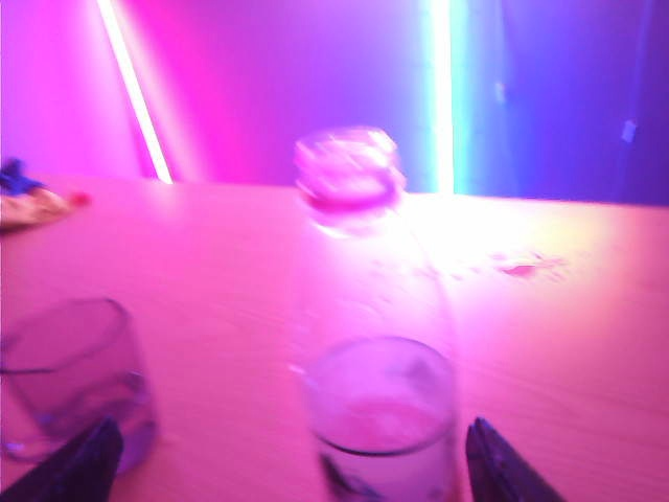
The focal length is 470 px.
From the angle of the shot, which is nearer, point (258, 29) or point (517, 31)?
point (517, 31)

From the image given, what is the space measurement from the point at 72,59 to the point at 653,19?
2.140m

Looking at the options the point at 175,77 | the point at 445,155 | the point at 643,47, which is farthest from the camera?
the point at 175,77

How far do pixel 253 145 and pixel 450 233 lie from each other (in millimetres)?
1727

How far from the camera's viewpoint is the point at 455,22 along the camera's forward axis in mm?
1627

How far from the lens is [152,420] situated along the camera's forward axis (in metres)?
0.346

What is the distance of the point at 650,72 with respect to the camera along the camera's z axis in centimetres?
143.3

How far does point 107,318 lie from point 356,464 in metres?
0.239

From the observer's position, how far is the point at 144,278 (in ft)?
1.924

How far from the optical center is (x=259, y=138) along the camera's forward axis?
7.022 feet

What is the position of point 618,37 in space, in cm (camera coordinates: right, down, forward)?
(83.8, -64.1, 143.6)

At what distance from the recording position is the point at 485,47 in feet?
5.319

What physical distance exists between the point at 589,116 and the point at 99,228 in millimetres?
1491

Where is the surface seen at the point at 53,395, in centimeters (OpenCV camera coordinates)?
(-17.0, 8.7, 28.3)

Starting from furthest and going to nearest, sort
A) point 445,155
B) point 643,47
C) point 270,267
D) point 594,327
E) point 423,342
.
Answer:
1. point 445,155
2. point 643,47
3. point 270,267
4. point 594,327
5. point 423,342

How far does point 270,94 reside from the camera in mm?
2010

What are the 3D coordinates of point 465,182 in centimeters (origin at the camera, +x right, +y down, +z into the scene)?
(48.7, -26.1, 185.2)

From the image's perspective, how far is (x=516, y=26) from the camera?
1.554 meters

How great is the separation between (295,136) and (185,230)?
1.424 meters

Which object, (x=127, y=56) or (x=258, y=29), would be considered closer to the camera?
(x=258, y=29)

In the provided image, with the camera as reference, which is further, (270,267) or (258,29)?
(258,29)

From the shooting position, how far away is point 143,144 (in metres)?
2.438

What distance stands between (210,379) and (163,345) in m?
0.080
